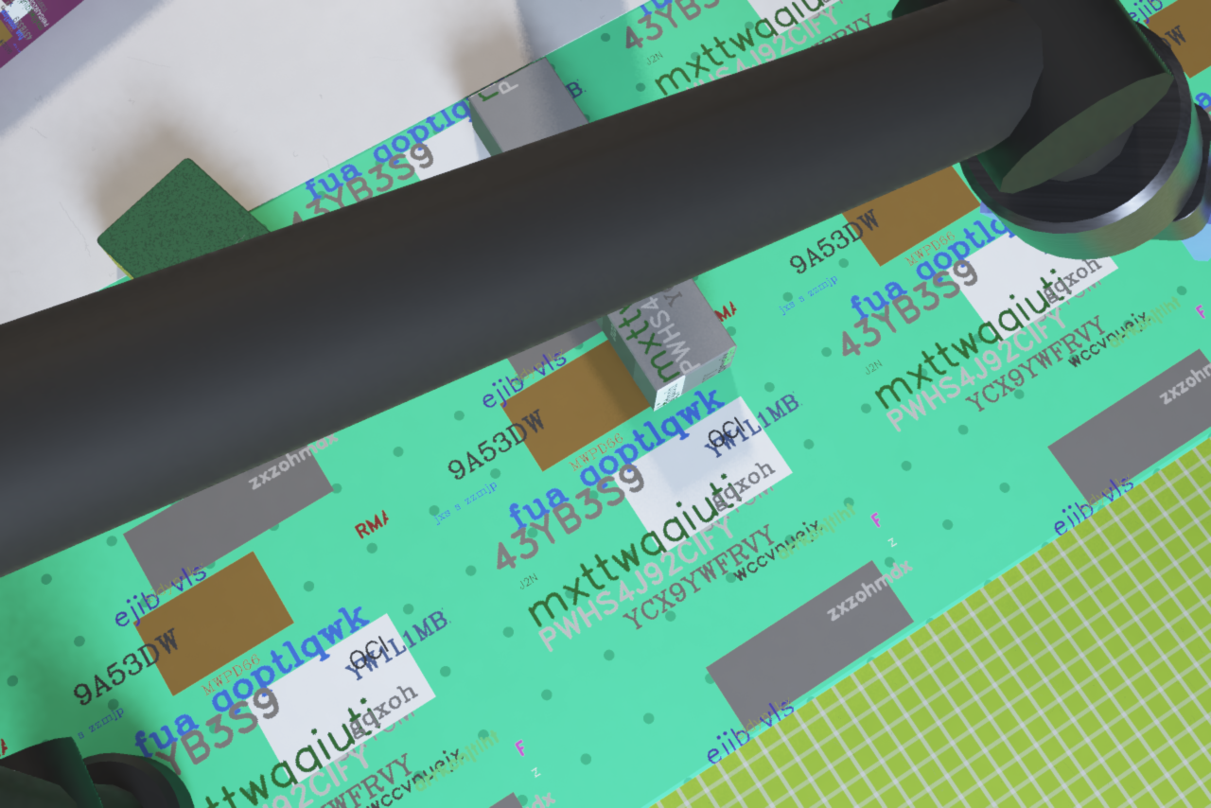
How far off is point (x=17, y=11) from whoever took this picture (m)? From where the picture was taken, point (x=17, y=11) is about 0.786 m away.
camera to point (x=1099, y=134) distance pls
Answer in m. Measured from the camera, point (x=1099, y=134) is 0.408 m away.
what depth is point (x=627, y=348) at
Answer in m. Relative to the camera, point (x=627, y=348) sits at a depth of 0.738 m.
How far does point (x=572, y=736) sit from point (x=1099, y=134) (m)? The direct distance between point (x=1099, y=134) and point (x=572, y=736) works out to 0.422 m.
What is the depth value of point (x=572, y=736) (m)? From where the picture was taken, point (x=572, y=736) is about 0.718 m away.
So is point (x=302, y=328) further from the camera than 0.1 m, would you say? Yes.
